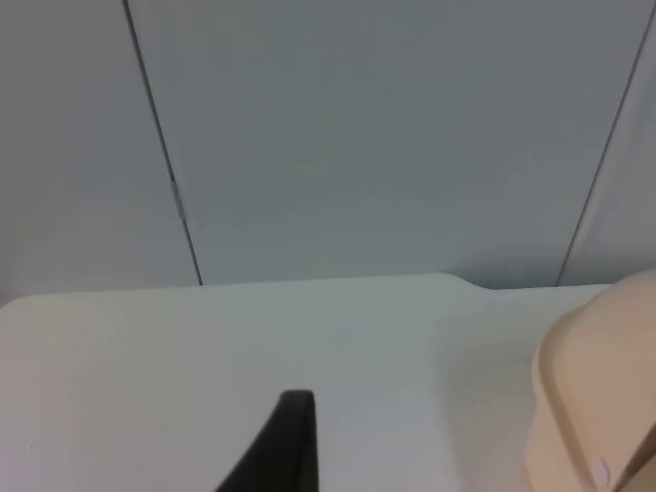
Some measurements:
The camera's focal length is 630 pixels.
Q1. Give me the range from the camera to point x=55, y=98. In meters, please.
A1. 0.507

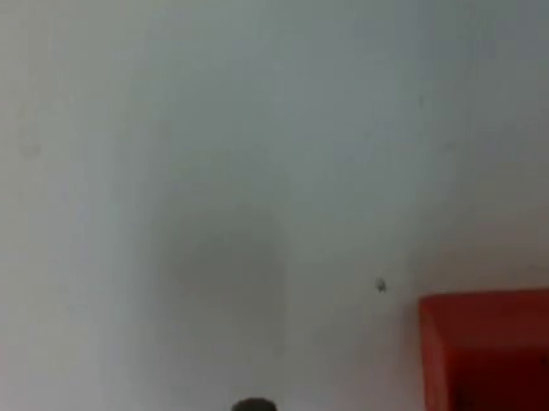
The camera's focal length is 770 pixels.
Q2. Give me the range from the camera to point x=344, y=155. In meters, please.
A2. 0.160

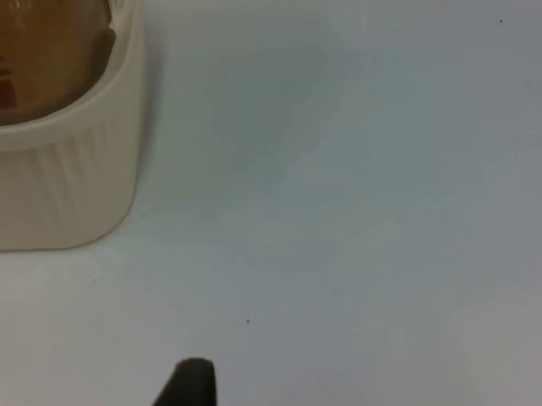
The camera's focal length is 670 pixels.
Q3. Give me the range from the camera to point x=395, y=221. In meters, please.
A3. 0.503

